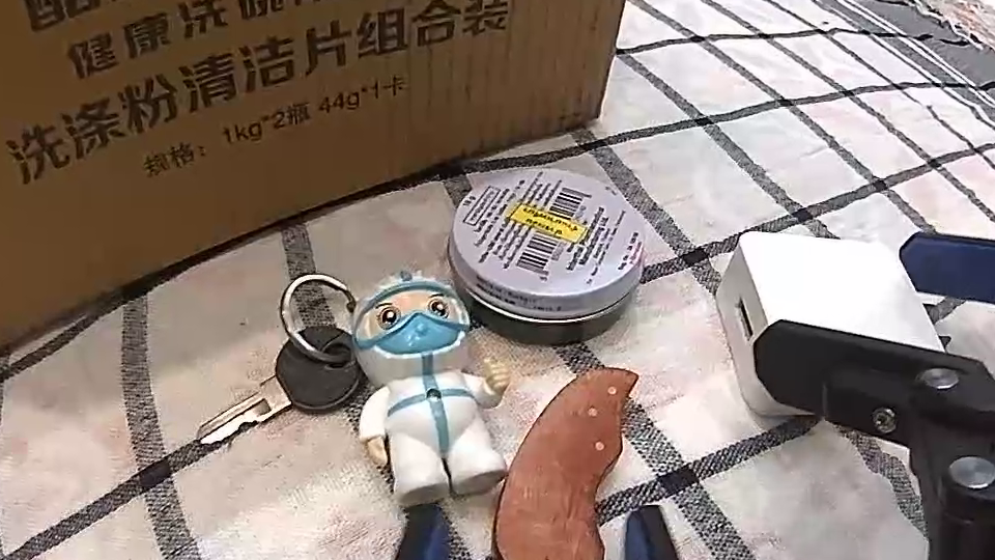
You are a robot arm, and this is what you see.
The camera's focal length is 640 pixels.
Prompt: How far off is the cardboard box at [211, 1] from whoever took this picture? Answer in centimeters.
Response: ~11.0 cm.

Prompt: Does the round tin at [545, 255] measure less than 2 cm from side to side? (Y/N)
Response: N.

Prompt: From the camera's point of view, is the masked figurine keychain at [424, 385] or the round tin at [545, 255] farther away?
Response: The round tin.

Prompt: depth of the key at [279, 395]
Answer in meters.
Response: ~0.142 m.

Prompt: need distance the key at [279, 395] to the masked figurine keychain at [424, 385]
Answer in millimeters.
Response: ~41 mm.

